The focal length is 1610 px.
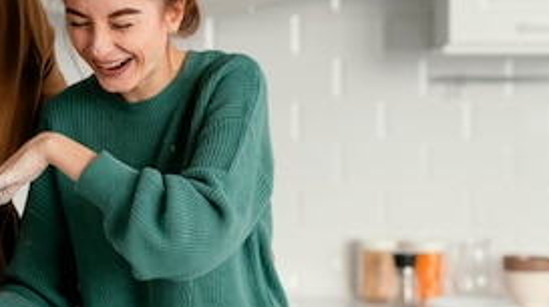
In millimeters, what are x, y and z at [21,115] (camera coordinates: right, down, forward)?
(-396, -60, 2519)

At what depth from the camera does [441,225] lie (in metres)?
4.09

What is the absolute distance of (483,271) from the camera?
4.08 metres

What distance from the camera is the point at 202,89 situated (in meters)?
2.27

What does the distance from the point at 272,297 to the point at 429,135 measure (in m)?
1.78

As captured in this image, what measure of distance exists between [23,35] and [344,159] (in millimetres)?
1685

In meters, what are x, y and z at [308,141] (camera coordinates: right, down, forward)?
(0.09, -0.03, 4.08)

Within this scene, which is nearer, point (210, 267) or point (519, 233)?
point (210, 267)

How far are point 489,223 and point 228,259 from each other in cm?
192

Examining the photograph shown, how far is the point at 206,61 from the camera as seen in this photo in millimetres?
2347

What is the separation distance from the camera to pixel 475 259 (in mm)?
4083

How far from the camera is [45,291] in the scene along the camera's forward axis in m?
2.32

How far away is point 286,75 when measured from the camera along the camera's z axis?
4.09m

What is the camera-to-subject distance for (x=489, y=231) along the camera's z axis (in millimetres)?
4094

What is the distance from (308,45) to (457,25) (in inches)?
19.5

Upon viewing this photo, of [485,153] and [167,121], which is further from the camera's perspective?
[485,153]

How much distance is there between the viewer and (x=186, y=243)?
6.79ft

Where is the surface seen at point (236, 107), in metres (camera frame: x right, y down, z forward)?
(-0.05, -0.06, 2.23)

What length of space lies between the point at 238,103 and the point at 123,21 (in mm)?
195

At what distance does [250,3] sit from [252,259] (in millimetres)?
1391
